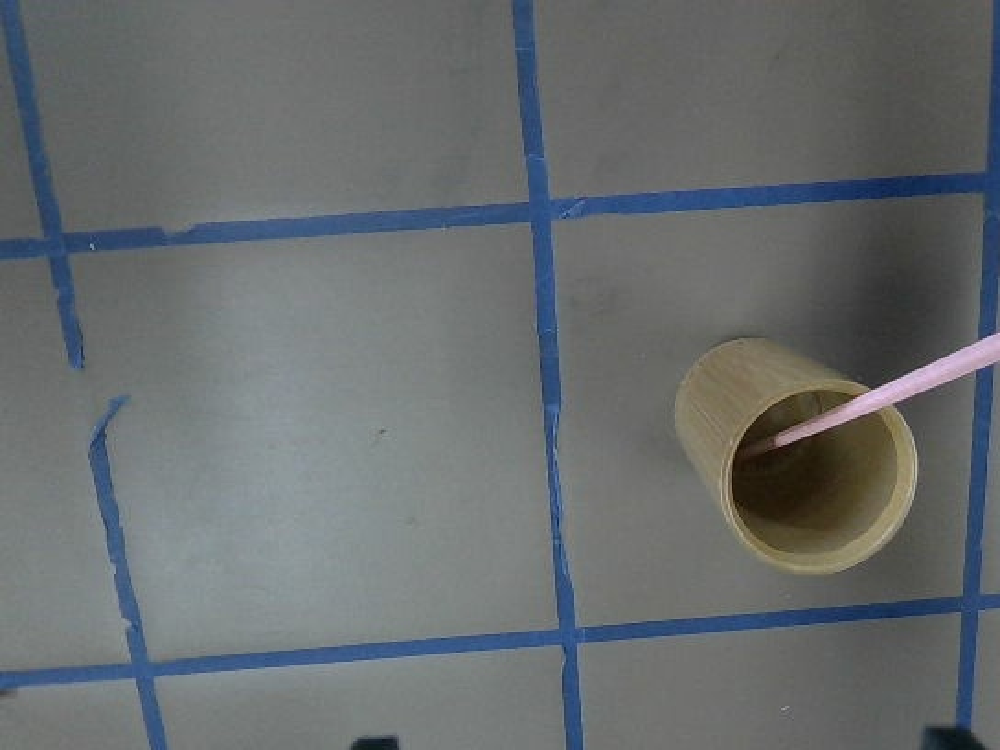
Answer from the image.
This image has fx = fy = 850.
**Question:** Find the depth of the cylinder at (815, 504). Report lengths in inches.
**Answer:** 16.1 in

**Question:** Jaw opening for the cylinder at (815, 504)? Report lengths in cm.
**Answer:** 7.9 cm

